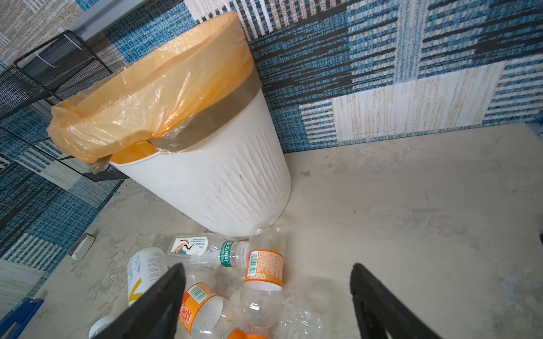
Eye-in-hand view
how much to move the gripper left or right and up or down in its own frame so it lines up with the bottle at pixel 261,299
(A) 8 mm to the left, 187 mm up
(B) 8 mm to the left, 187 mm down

B

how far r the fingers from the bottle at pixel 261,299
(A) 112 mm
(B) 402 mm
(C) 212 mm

C

